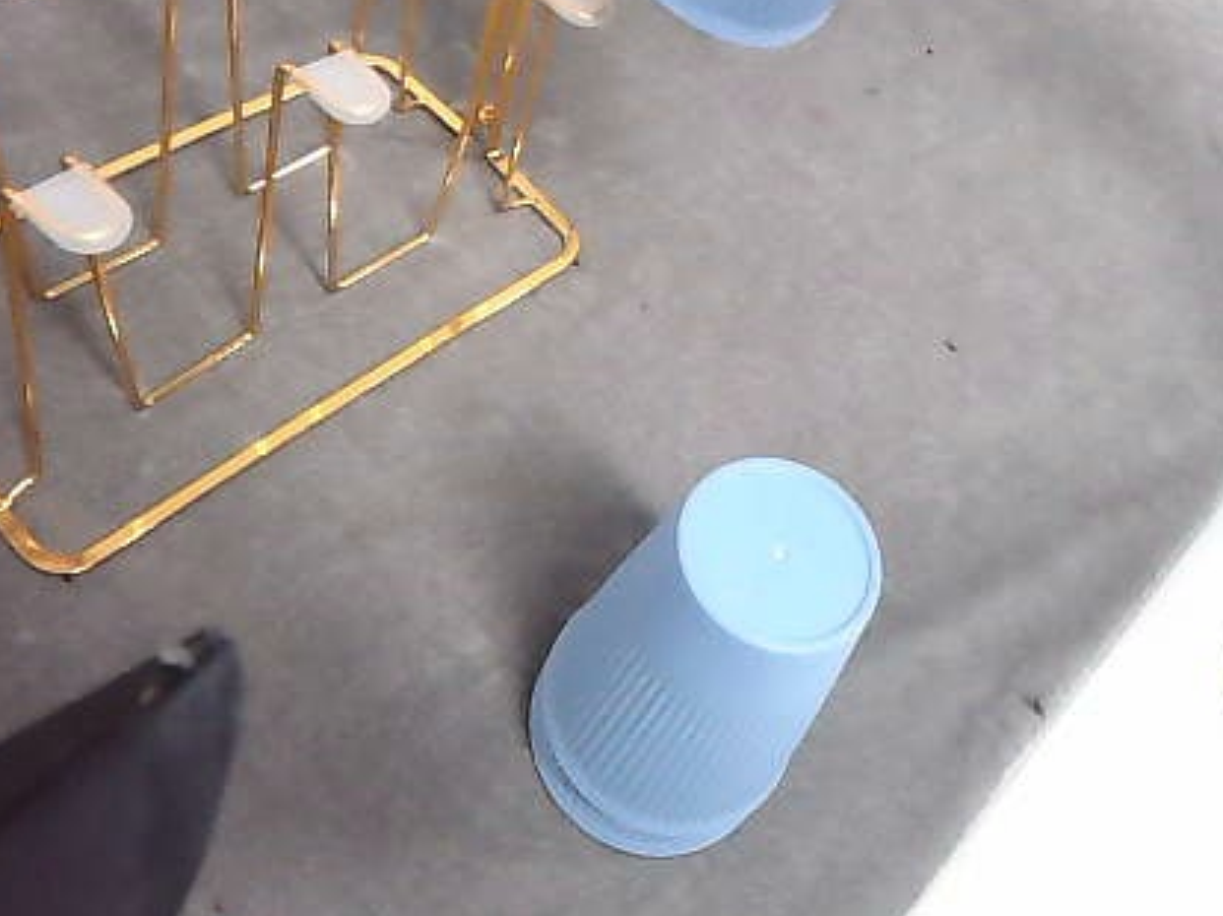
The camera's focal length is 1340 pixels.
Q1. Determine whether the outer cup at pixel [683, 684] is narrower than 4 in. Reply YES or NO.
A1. YES.

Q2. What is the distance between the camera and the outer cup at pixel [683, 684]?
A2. 35.2 cm.

